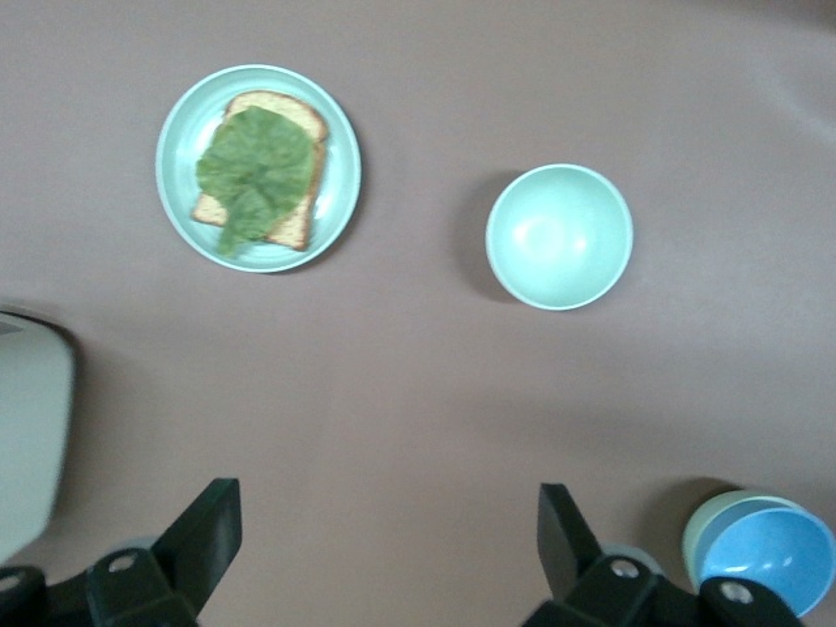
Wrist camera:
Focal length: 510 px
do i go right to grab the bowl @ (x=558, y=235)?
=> Yes
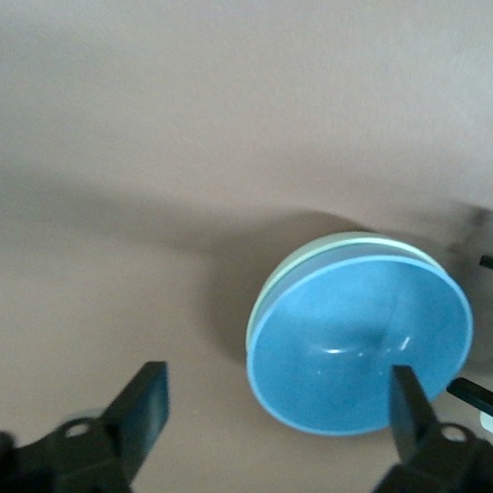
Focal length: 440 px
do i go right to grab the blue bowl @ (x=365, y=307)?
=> Yes
